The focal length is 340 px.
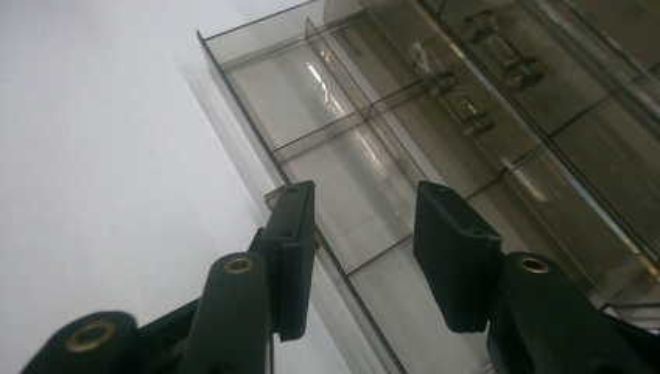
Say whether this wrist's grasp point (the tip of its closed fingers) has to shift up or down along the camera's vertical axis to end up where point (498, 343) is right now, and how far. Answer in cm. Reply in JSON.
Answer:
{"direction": "down", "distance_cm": 2.5}

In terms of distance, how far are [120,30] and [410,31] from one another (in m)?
0.179

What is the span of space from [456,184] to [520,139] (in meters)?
0.059

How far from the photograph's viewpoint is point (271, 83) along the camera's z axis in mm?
211

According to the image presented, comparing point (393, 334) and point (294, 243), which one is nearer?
point (294, 243)

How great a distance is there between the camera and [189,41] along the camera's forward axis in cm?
21.6

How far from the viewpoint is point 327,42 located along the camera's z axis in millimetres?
230

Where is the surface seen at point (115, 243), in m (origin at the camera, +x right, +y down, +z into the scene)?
(-0.104, 0.028, 0.163)

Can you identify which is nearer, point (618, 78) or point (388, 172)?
point (618, 78)

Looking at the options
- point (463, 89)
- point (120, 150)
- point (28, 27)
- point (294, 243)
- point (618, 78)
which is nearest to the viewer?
point (294, 243)

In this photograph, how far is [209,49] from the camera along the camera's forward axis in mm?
203

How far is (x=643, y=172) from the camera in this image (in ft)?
0.360

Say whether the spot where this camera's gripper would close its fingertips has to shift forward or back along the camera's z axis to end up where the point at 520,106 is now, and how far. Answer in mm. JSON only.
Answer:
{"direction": "forward", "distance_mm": 24}

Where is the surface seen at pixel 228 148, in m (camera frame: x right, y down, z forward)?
(-0.057, -0.021, 0.191)

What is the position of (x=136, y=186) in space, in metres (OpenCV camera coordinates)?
(-0.101, 0.000, 0.175)

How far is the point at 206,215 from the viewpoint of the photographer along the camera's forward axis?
0.572ft

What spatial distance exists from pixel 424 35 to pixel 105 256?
18.6 centimetres

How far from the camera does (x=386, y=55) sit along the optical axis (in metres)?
0.227

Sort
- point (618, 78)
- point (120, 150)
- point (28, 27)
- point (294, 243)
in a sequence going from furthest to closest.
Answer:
1. point (28, 27)
2. point (120, 150)
3. point (618, 78)
4. point (294, 243)

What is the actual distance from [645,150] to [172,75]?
226 mm

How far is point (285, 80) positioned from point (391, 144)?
0.078m

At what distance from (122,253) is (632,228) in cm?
21.3

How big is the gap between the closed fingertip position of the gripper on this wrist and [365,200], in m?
0.077

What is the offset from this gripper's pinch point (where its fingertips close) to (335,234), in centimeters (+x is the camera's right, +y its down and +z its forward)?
(-0.6, 1.9, 6.7)

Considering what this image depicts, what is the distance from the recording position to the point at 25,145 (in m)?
0.176

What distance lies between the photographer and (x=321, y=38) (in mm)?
231
